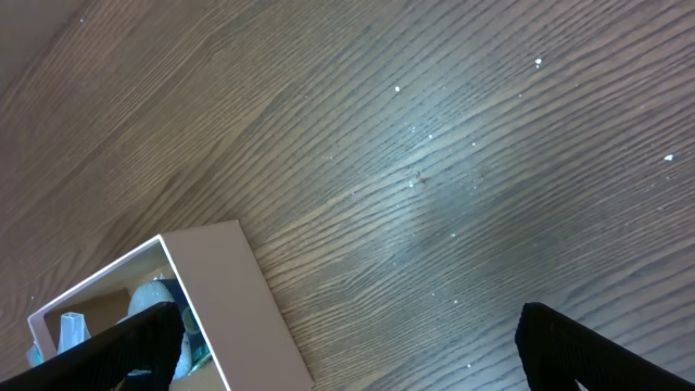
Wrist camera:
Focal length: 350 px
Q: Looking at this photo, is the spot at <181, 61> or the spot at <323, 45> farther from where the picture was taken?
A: the spot at <181, 61>
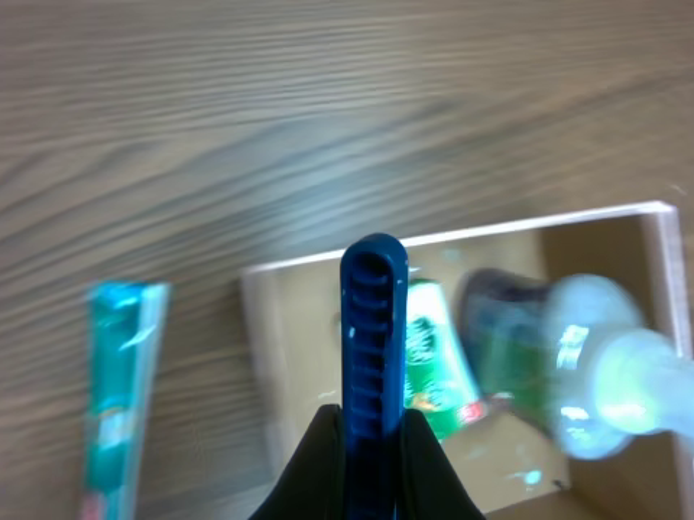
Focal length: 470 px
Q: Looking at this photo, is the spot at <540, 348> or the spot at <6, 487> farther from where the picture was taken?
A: the spot at <6, 487>
